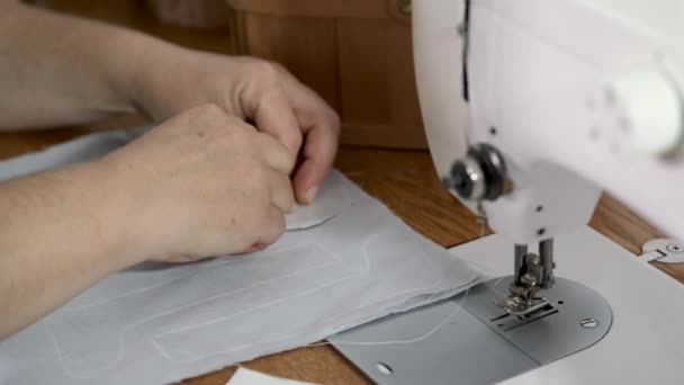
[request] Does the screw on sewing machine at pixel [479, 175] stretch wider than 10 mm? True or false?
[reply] true
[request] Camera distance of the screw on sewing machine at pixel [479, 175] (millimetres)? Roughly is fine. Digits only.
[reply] 743
